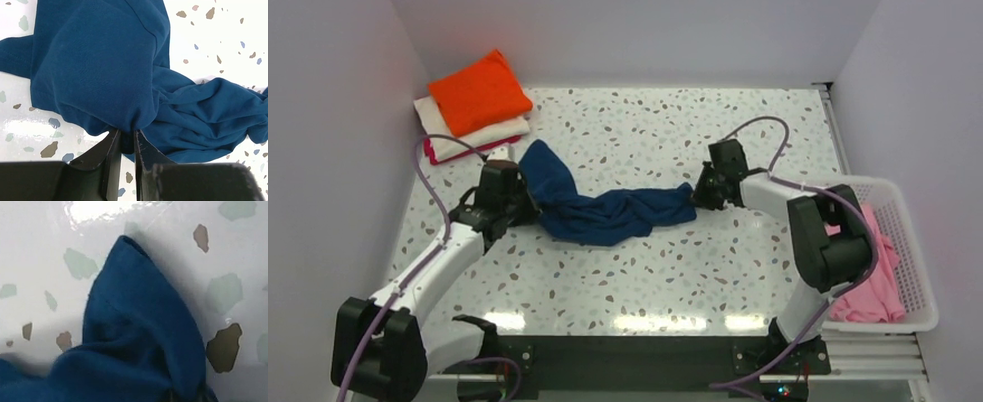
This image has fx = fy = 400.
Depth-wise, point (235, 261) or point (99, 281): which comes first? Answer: Point (235, 261).
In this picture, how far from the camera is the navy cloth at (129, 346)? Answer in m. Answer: About 0.151 m.
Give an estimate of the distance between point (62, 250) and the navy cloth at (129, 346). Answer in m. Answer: About 0.045 m.
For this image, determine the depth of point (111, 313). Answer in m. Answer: About 0.151 m.
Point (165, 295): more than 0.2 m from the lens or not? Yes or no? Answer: No.
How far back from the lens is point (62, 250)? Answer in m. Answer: About 0.161 m.
